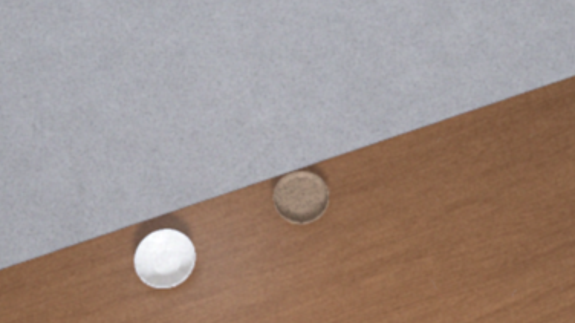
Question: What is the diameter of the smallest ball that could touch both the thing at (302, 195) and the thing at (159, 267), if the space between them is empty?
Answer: 12.8 cm.

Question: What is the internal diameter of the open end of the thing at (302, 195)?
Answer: 7.7 cm.

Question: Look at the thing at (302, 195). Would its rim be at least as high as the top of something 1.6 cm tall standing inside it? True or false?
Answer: False.

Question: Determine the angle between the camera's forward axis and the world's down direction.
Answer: 24°.

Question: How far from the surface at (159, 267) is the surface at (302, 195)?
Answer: 22.5 cm.

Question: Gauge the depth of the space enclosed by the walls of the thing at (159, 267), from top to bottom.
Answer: 1.8 cm.

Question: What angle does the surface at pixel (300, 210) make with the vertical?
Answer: 90°.

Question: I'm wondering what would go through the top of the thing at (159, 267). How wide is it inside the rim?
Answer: 8.0 cm.

